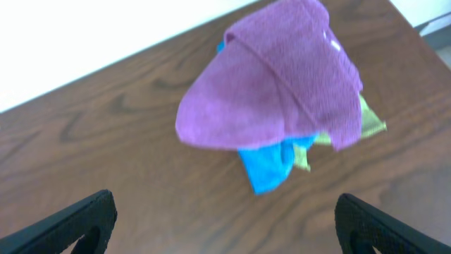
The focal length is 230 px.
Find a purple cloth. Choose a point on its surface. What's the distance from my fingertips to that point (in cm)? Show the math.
Where the fingertips would meet: at (222, 209), depth ≈ 9.5 cm
Purple cloth: at (276, 88), depth ≈ 25.6 cm
Forward = object depth - fingertip depth = 25.6 - 9.5 = 16.1 cm
Right of the fingertips ≈ 6.0 cm
Down from the fingertips ≈ -7.6 cm
Distance = √(forward² + right² + down²) = √(16.1² + 6.0² + (-7.6)²) = 18.8 cm
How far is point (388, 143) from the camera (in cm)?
29.0
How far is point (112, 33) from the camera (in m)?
0.35
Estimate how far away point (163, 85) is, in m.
0.36
